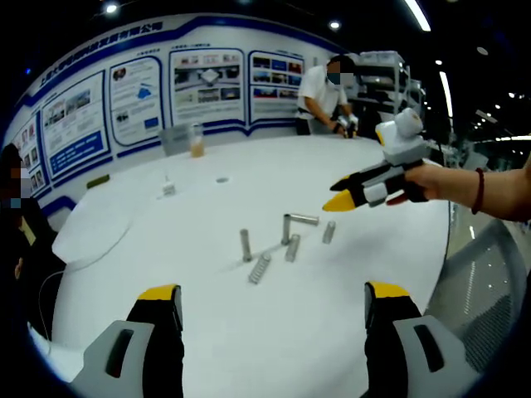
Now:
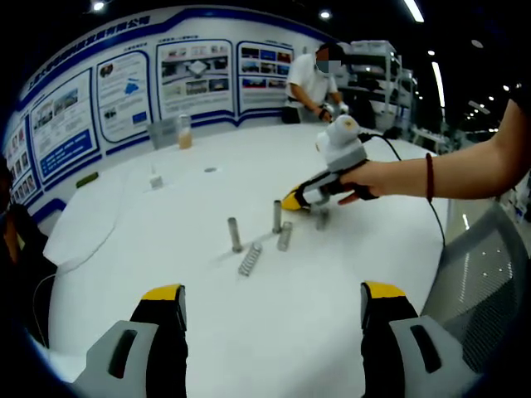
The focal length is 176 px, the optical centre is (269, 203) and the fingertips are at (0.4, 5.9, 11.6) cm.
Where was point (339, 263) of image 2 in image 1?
[345, 274]
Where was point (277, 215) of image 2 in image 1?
[286, 228]
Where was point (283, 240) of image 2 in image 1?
[291, 251]
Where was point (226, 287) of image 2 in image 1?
[235, 294]
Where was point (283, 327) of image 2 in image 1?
[288, 332]
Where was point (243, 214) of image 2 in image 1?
[254, 226]
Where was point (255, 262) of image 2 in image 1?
[264, 271]
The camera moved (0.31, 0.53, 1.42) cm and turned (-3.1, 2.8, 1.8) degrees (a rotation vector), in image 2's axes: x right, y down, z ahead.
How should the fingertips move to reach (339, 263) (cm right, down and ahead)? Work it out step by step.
Match in image 1: (345, 274)
Lens distortion: too large to triangulate
Depth by eye ≈ 22.8 cm
Right of the camera ≈ 10.0 cm
Down from the camera ≈ 8.6 cm
From the fingertips = (right, down, depth) - fingertips = (10.0, 8.6, 22.8) - (0.4, 5.9, 11.6) = (9.6, 2.7, 11.2) cm
Between the fingers? no
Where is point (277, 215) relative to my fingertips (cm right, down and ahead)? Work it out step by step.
Match in image 1: (286, 228)
Lens distortion: small
With the camera's turn undone = (286, 228) rotated by (3.1, -2.8, -1.8) degrees = (278, 218)
Parallax in y = 218 - 215 = 3 px, too small to triangulate
Depth by eye ≈ 26.8 cm
Right of the camera ≈ 1.2 cm
Down from the camera ≈ 2.0 cm
From the fingertips = (right, down, depth) - fingertips = (1.2, 2.0, 26.8) - (0.4, 5.9, 11.6) = (0.8, -3.9, 15.2) cm
Between the fingers? no
